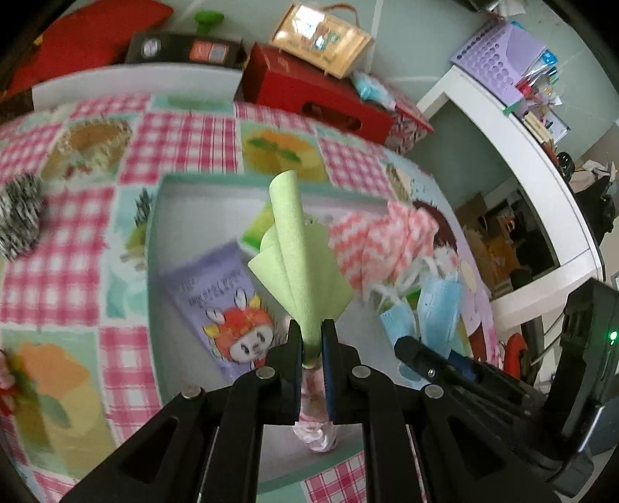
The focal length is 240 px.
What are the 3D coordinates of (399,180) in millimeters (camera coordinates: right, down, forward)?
(162, -153, 383)

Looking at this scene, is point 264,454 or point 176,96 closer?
point 264,454

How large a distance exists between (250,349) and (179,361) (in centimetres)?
5.0

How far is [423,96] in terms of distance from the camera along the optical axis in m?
0.62

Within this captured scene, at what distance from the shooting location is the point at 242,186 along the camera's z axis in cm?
19.5

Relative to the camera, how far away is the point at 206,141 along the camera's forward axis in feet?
0.72

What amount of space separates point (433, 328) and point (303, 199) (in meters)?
0.17

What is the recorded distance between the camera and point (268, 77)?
310 mm

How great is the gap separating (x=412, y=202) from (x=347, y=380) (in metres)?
0.37

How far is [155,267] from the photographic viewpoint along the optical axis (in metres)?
0.14

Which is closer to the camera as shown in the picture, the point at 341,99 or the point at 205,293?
the point at 205,293

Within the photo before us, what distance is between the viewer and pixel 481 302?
0.35 metres

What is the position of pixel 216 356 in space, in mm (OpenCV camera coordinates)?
(-56, 55, 131)

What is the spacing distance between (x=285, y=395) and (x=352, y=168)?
322 mm

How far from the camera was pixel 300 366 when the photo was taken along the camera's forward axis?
84 millimetres

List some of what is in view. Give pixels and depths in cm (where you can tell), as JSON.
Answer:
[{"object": "purple pouch", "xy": [221, 306], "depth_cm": 14.3}, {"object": "black-and-white fuzzy ball", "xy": [19, 220]}, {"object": "tabletop", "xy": [70, 239]}, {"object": "folded green cloth", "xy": [298, 262], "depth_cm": 11.0}, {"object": "tray", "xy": [154, 239]}]

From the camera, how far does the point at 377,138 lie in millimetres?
492

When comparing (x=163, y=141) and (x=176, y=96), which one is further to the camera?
(x=176, y=96)
